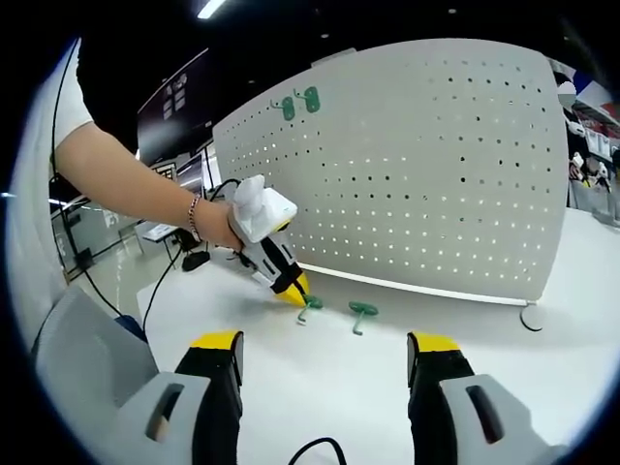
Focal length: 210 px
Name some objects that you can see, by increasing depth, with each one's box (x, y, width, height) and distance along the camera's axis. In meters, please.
- white pegboard: [214, 39, 354, 261], 0.215 m
- green hook: [293, 86, 28, 27], 0.268 m
- green hook: [349, 301, 30, 35], 0.280 m
- green hook: [297, 294, 26, 30], 0.310 m
- black monitor: [176, 148, 32, 47], 0.740 m

